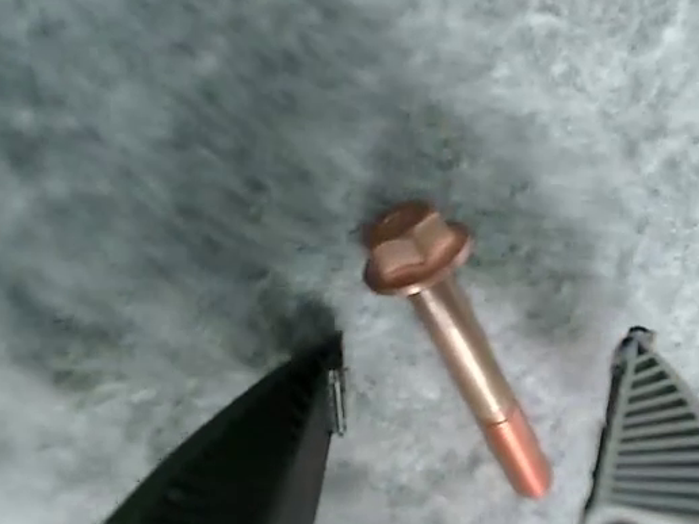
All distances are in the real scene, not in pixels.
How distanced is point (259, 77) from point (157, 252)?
3.5 cm

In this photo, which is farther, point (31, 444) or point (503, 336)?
point (503, 336)

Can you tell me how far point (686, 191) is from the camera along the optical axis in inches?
5.34

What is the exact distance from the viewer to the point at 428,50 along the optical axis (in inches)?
4.43

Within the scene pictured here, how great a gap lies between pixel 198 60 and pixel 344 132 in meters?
0.027

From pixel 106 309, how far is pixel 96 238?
0.012m

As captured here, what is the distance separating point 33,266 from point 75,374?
0.78 inches

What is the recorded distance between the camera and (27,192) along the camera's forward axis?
0.327 ft

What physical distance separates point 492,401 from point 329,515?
41 millimetres

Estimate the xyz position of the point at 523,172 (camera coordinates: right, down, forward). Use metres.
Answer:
(0.036, -0.018, 0.123)

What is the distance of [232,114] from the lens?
4.16 inches

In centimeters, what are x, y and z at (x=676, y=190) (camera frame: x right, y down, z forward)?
(7.3, -1.6, 13.5)

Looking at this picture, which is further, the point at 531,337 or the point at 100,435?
the point at 531,337

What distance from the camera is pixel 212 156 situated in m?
0.106

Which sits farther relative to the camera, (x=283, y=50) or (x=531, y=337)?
(x=531, y=337)

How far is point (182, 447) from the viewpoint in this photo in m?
0.096

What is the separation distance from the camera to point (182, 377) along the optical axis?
113 millimetres

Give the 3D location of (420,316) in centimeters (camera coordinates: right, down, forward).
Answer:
(1.4, 1.1, 12.0)

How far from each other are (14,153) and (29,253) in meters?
0.016

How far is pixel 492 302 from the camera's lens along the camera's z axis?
128 mm

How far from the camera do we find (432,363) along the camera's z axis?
127 mm
